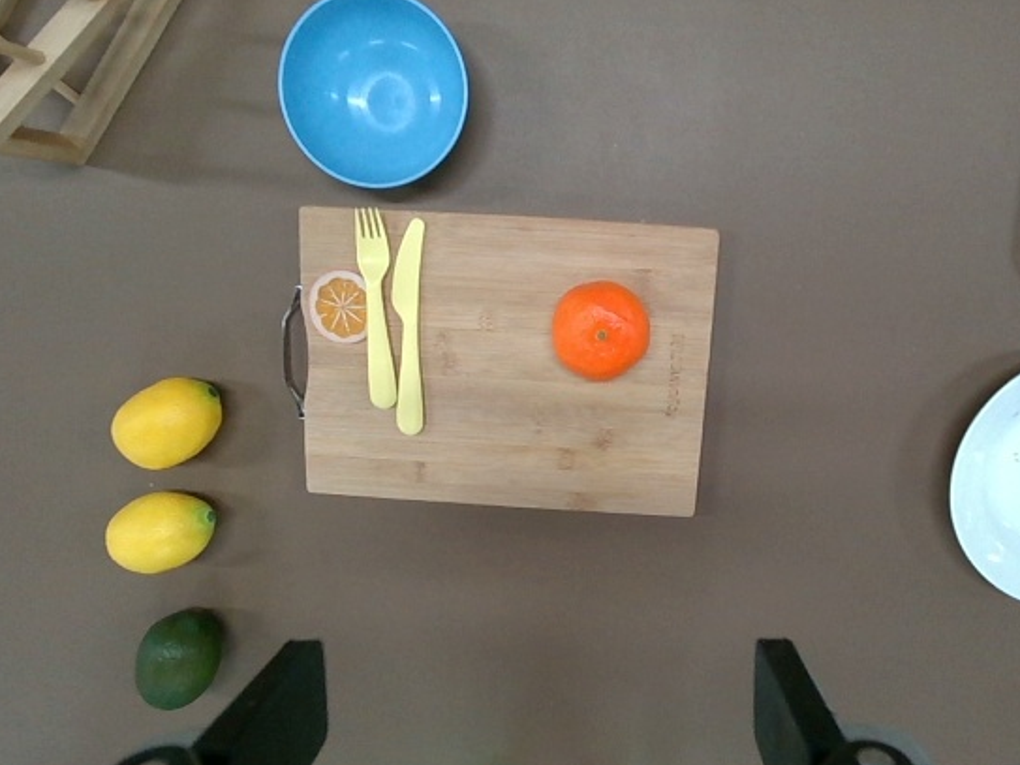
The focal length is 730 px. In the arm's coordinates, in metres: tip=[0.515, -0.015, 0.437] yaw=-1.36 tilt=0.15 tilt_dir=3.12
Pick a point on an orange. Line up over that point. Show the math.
Orange: pixel (602, 320)
Spot straight below the gripper: (592, 343)
Offset right in the picture ≈ 0.007 m
Offset up in the picture ≈ 0.016 m
Picture right, in the arm's axes = (cos(yaw), sin(yaw)) = (cos(-1.36), sin(-1.36)) = (0.209, -0.978)
Picture up, in the arm's axes = (-sin(yaw), cos(yaw)) = (0.978, 0.209)
Move = offset right · picture right + offset up · picture up = 0.007 · (0.209, -0.978) + 0.016 · (0.978, 0.209) = (0.017, -0.004) m
Target = tip + move = (0.515, -0.015) + (0.017, -0.004) = (0.532, -0.019) m
Distance to move = √(0.017² + (-0.004)²) = 0.017 m
Lined up before moving (within 0.02 m)? 0.017 < 0.02, so yes
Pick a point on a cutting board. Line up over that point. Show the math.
Cutting board: pixel (521, 433)
Spot straight below the gripper: (592, 343)
Offset right in the picture ≈ -0.062 m
Offset up in the picture ≈ -0.086 m
Picture right, in the arm's axes = (cos(yaw), sin(yaw)) = (cos(-1.36), sin(-1.36)) = (0.209, -0.978)
Picture up, in the arm's axes = (-sin(yaw), cos(yaw)) = (0.978, 0.209)
Move = offset right · picture right + offset up · picture up = -0.062 · (0.209, -0.978) + (-0.086) · (0.978, 0.209) = (-0.097, 0.043) m
Target = tip + move = (0.515, -0.015) + (-0.097, 0.043) = (0.418, 0.028) m
Distance to move = √((-0.097)² + 0.043²) = 0.106 m
Lined up before moving (within 0.02 m)? 0.106 ≥ 0.02, so no
